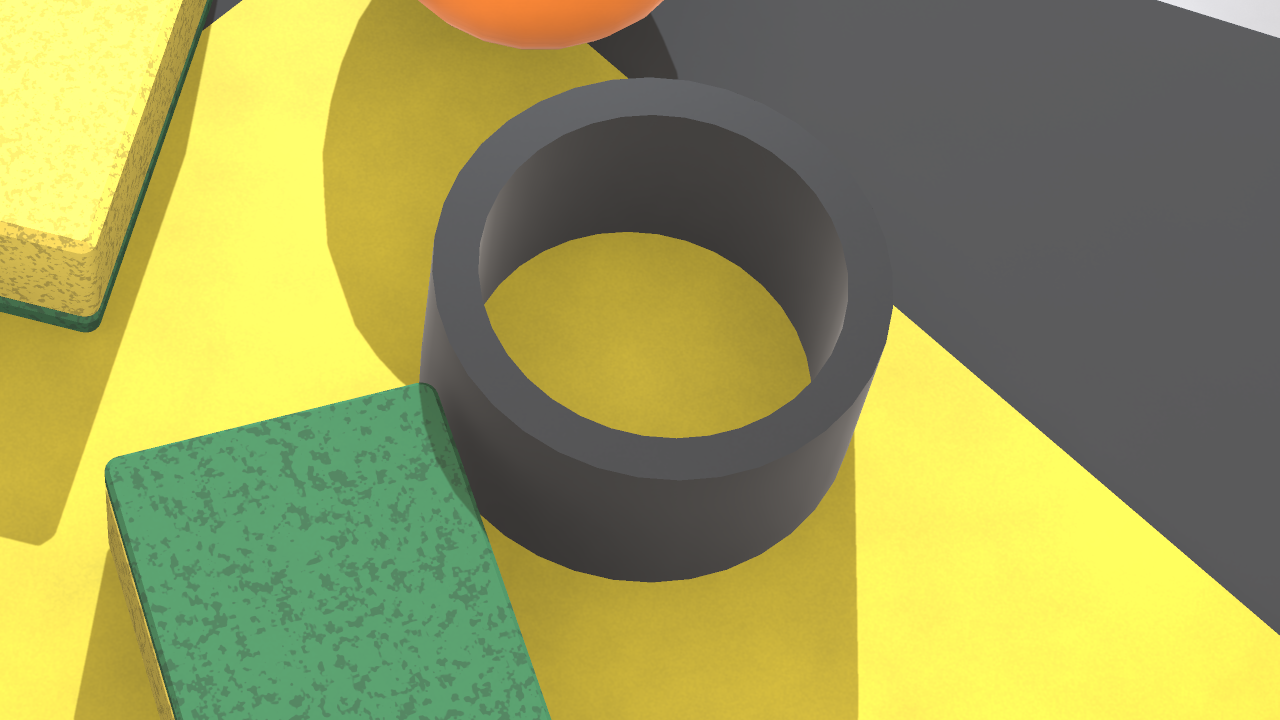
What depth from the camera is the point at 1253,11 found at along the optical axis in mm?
1817

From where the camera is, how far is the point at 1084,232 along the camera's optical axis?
0.771 metres

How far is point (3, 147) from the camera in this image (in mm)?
705

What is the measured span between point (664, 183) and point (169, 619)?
0.496 ft

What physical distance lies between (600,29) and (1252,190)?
15.7 centimetres

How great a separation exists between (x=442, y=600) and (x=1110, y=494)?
157 millimetres

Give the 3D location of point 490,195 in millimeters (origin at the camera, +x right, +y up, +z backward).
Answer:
(-31, 34, -699)

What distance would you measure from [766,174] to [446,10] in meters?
0.082

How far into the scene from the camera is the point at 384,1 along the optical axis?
2.548ft

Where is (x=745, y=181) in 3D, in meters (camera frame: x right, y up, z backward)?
(0.022, 0.038, -0.726)

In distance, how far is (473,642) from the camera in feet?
2.183

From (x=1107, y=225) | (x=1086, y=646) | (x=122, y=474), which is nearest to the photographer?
(x=122, y=474)

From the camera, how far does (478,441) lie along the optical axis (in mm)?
694

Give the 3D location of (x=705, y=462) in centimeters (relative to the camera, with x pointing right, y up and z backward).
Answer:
(1.3, -2.0, -67.5)

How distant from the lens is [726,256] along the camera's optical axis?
29.65 inches

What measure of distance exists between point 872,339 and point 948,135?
10.1 cm

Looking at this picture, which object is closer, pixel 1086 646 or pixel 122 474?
pixel 122 474

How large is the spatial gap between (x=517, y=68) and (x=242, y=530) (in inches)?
5.92

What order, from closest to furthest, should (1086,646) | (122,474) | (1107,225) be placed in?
(122,474)
(1086,646)
(1107,225)

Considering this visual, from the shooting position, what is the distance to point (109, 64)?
2.354 ft

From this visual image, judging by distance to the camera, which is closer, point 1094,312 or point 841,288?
point 841,288

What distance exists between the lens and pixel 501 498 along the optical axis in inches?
27.70
